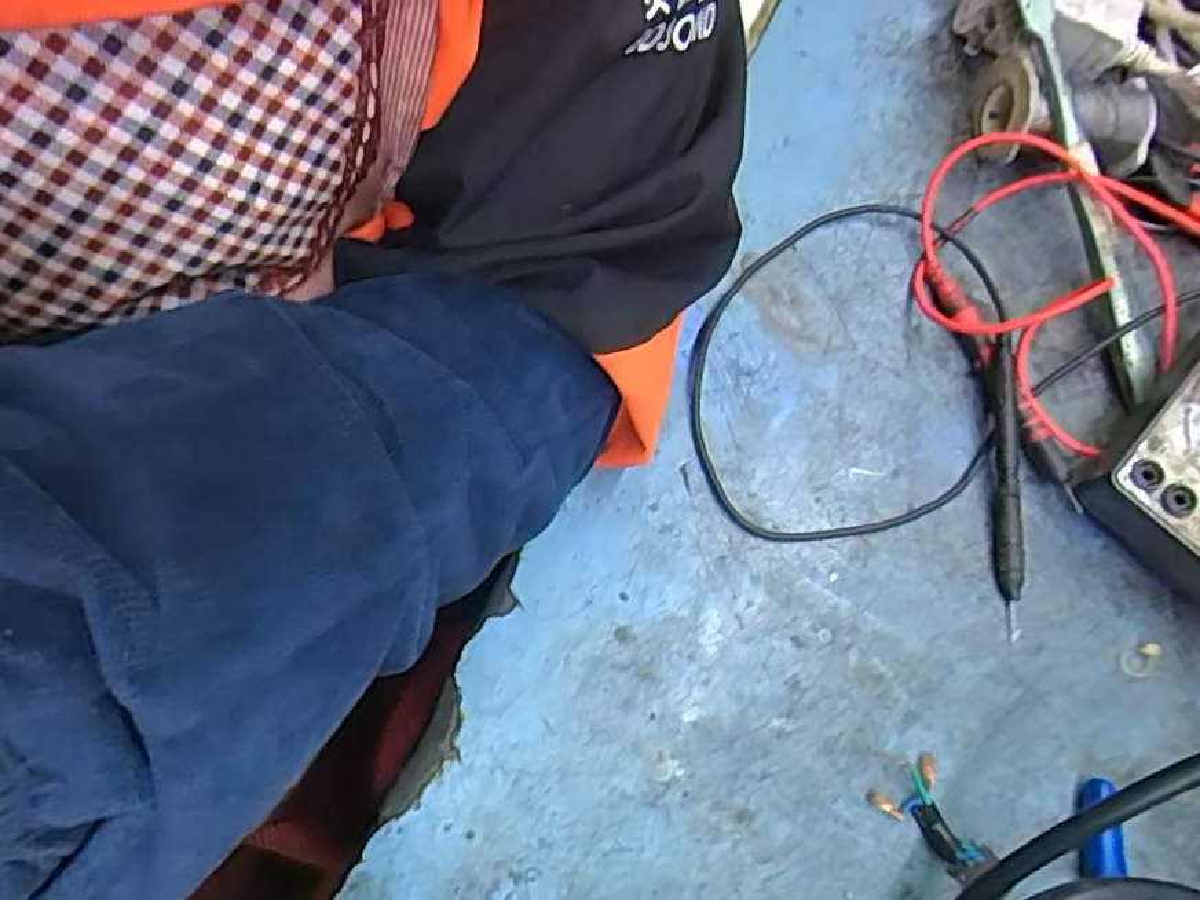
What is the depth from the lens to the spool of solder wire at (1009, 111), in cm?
35.9
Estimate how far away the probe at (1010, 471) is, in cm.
33.1
